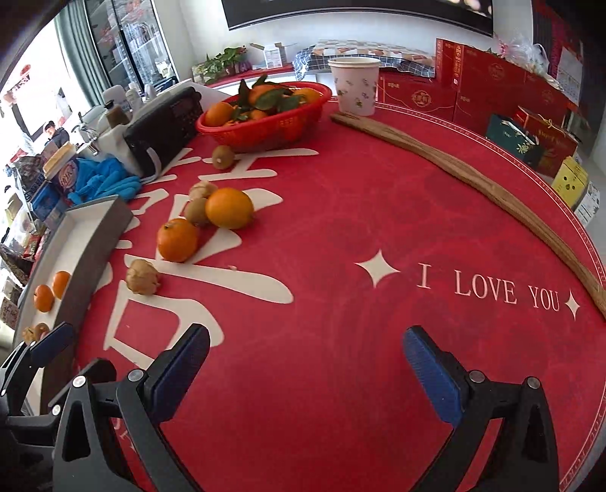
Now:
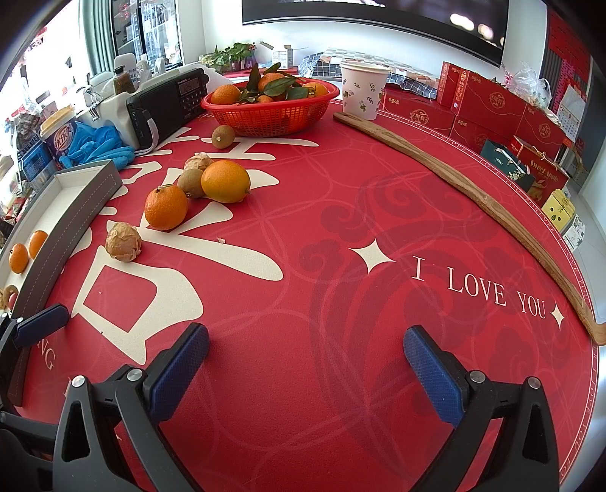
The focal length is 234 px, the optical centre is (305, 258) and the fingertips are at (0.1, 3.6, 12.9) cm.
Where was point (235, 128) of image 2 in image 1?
[233, 148]
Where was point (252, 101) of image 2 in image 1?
[244, 119]
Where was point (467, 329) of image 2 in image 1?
[476, 333]
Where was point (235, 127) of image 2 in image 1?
[233, 146]
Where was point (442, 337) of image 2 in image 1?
[449, 342]
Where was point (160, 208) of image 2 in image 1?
[170, 243]
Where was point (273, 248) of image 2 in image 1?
[282, 270]
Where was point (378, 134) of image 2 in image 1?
[377, 131]
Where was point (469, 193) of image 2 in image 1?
[475, 184]
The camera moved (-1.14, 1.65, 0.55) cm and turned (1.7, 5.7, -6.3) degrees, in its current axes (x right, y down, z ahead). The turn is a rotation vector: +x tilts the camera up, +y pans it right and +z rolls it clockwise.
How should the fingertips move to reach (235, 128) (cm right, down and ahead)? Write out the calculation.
In image 1: (233, 148)
Lens distortion: too large to triangulate
Depth ~ 22.1 cm
Right of the camera ~ -7.7 cm
Down from the camera ~ -14.4 cm
From the fingertips = (right, down, depth) - fingertips = (-7.7, -14.4, 22.1) - (0.1, 3.6, 12.9) = (-7.8, -18.0, 9.2) cm
Between the fingers? no
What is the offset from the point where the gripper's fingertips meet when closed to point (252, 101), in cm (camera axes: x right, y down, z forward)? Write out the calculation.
In image 1: (244, 119)
Lens distortion: too large to triangulate
Depth ~ 19.3 cm
Right of the camera ~ -5.4 cm
Down from the camera ~ -16.0 cm
From the fingertips = (right, down, depth) - fingertips = (-5.4, -16.0, 19.3) - (0.1, 3.6, 12.9) = (-5.5, -19.6, 6.4) cm
Between the fingers? no
